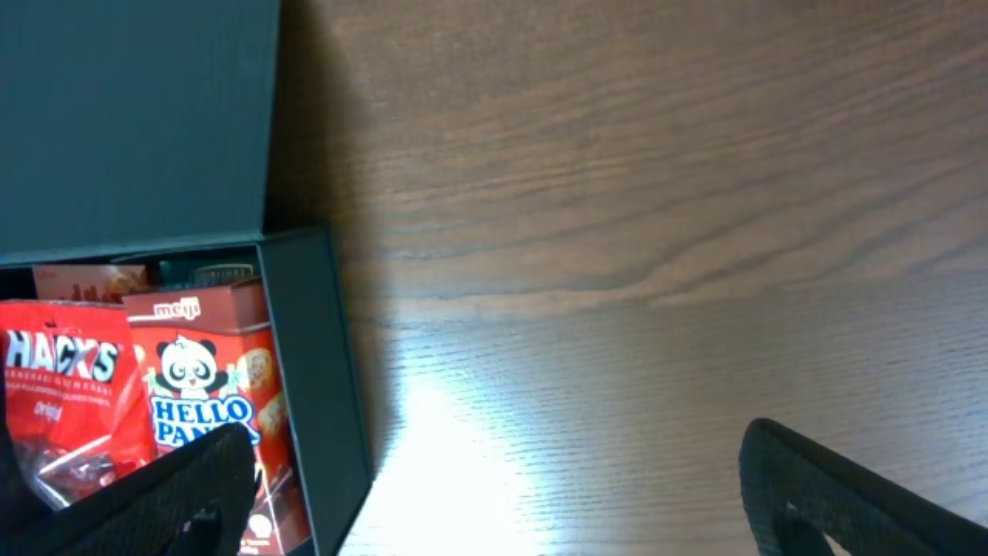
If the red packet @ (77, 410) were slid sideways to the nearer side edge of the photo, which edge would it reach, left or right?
Left.
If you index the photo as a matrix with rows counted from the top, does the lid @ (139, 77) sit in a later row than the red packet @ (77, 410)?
No.
